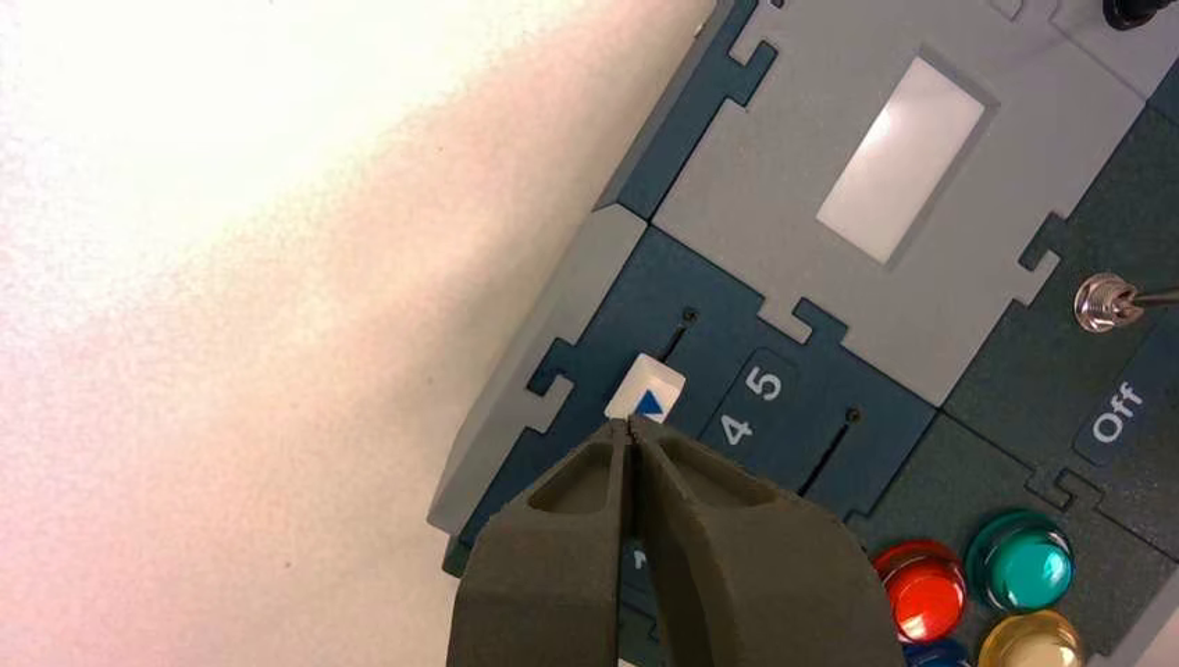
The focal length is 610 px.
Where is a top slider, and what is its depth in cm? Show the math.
Location: (647, 391)
Opposite edges: (622, 382), (669, 410)
Apparent span = sqrt((669 - 622)**2 + (410 - 382)**2) = 55 px
Real span ~ 1.4 cm
Depth = focal length * real span / apparent span = 610 * 1.4 / 55 = 15.5 cm
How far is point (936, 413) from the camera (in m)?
0.17
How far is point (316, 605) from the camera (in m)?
0.25
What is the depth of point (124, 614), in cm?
24.5
